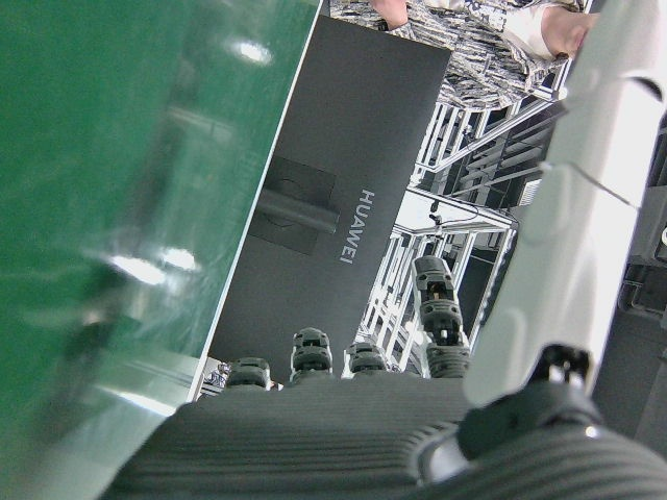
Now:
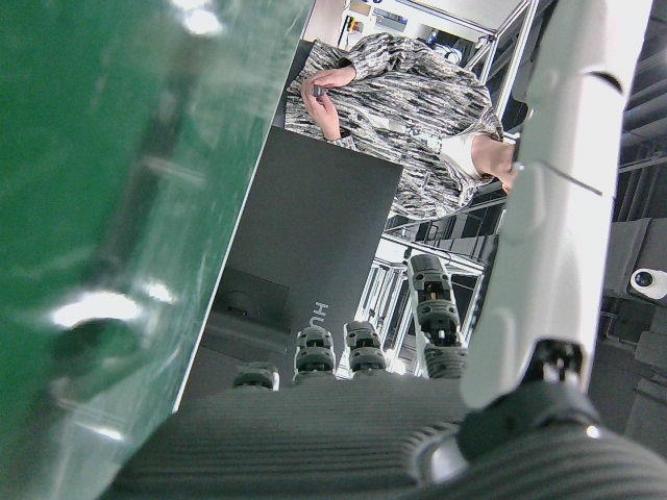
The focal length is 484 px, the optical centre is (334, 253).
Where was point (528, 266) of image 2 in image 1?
moved
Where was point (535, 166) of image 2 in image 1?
moved
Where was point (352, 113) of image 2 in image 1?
hidden
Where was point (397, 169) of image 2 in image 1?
[445, 56]
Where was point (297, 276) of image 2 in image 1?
[344, 165]
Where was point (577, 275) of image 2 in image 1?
moved
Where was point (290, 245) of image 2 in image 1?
[337, 134]
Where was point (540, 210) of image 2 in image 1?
moved
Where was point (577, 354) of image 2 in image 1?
on the gripper
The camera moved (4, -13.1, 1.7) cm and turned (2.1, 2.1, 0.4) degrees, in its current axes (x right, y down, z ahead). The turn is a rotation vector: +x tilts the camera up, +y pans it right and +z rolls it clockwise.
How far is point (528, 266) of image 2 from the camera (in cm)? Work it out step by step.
In image 1: it moved, so can't triangulate
Depth: about 7.3 cm
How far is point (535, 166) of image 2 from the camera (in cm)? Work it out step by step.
In image 1: it moved, so can't triangulate
Depth: about 7.6 cm
